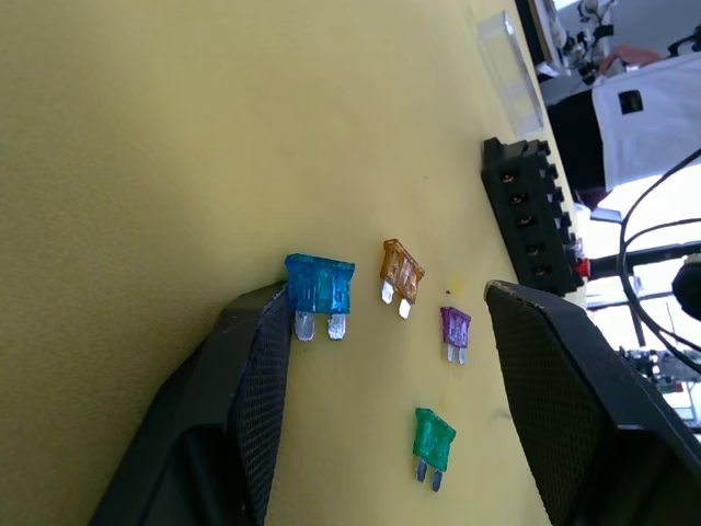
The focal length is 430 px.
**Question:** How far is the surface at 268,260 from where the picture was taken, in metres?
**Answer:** 0.097m.

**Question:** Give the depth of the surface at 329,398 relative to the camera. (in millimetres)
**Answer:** 101mm.

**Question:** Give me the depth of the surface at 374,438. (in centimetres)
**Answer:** 11.0cm.

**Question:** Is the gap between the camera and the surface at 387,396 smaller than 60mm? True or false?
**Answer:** False.

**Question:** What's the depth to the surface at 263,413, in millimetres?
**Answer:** 66mm.

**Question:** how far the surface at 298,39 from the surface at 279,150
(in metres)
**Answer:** 0.040m.

